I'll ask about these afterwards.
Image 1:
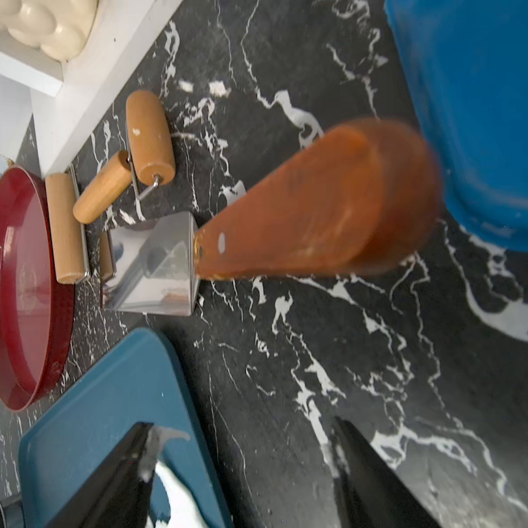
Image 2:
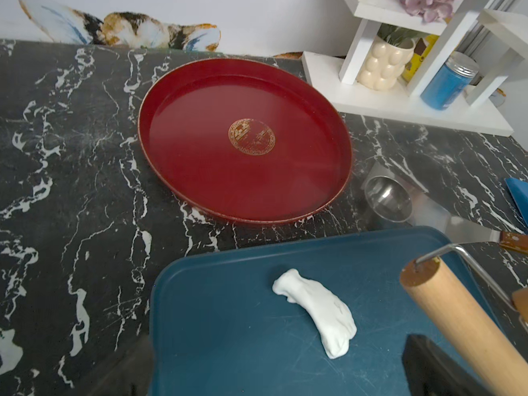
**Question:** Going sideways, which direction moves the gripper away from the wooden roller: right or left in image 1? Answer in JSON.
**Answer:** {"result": "right"}

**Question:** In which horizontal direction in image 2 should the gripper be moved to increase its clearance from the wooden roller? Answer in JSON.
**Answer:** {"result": "left"}

